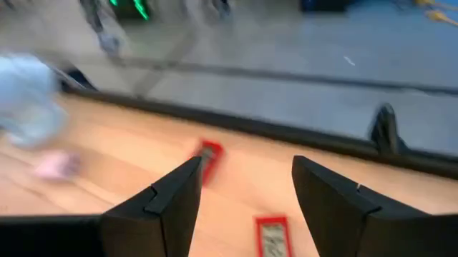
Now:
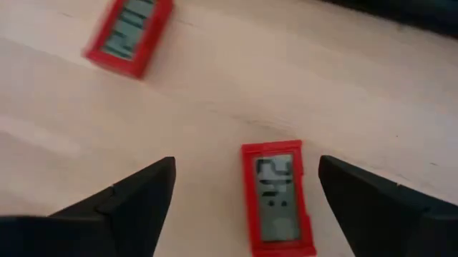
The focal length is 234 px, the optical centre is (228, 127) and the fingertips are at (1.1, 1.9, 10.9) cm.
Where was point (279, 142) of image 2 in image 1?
[274, 215]
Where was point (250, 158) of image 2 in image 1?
[259, 224]
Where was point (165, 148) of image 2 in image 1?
[217, 223]
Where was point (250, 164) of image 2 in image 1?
[259, 228]
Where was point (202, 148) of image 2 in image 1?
[235, 223]
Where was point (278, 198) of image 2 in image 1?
[275, 248]
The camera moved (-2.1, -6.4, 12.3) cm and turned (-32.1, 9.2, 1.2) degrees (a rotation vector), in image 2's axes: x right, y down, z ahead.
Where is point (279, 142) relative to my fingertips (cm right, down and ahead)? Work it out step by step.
In image 1: (274, 215)
Lens distortion: small
Without the rotation = (274, 215) rotated by (32.1, -9.2, -1.2) degrees = (234, 78)
Shift in y = 78 - 142 = -64 px
Pixels from centre = 78 - 127 = -49 px
Depth = (focal length · move down - pixels from centre · move ahead) / shift = (234 · (-6.4) - (-49) · 12.3) / (-64) = (-1497.6 - (-602.7)) / (-64) = -894.9 / (-64) = 14.0 cm
Right of the camera = (x - centre x) · depth / focal length = (279 - 228) · 14.0 / 234 = 3.1 cm
Down from the camera = (y - centre y) · depth / focal length = (142 - 127) · 14.0 / 234 = 0.9 cm
From the fingertips = (right, down, depth) - fingertips = (3.1, 0.9, 14.0) - (1.1, 1.9, 10.9) = (2.0, -1.0, 3.1) cm
Between the fingers? no
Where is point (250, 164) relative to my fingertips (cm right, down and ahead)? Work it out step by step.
In image 1: (259, 228)
Lens distortion: small
Without the rotation = (259, 228) rotated by (32.1, -9.2, -1.2) degrees = (220, 90)
Shift in y = 90 - 164 = -74 px
Pixels from centre = 90 - 127 = -37 px
Depth = (focal length · move down - pixels from centre · move ahead) / shift = (234 · (-6.4) - (-37) · 12.3) / (-74) = (-1497.6 - (-455.1)) / (-74) = -1042.5 / (-74) = 14.1 cm
Right of the camera = (x - centre x) · depth / focal length = (250 - 228) · 14.1 / 234 = 1.3 cm
Down from the camera = (y - centre y) · depth / focal length = (164 - 127) · 14.1 / 234 = 2.2 cm
From the fingertips = (right, down, depth) - fingertips = (1.3, 2.2, 14.1) - (1.1, 1.9, 10.9) = (0.2, 0.3, 3.2) cm
Between the fingers? no
